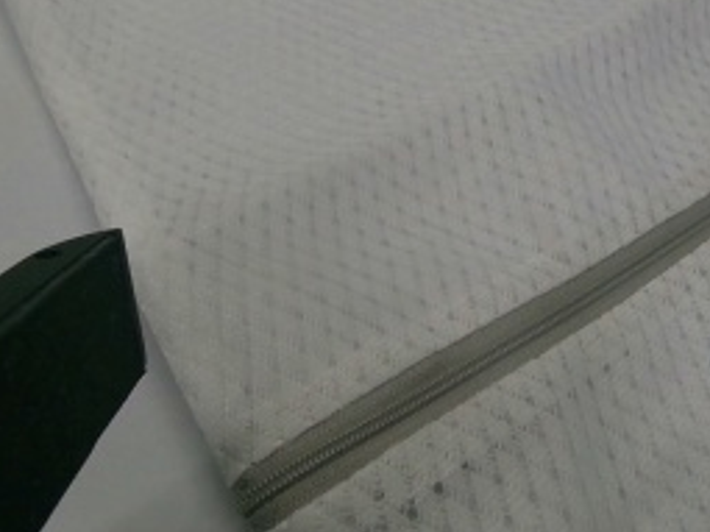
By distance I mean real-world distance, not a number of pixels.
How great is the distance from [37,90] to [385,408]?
148 mm

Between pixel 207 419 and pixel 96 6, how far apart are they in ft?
0.49

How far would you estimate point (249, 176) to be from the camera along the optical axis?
179 mm

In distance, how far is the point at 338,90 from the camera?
0.653ft

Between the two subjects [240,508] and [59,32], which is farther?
[59,32]

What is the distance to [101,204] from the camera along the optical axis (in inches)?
6.83

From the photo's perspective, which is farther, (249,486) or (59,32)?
(59,32)

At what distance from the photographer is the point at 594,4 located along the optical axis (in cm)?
21.7

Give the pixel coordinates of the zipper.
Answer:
(577,304)

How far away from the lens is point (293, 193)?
0.18 metres

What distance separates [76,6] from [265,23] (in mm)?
64

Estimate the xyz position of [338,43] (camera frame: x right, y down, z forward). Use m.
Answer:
(-0.006, -0.077, 0.209)

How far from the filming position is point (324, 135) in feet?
0.62

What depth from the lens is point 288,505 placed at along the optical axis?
0.14 m

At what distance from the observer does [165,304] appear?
161 mm

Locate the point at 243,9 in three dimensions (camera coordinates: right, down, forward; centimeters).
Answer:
(-3.9, -9.0, 21.4)
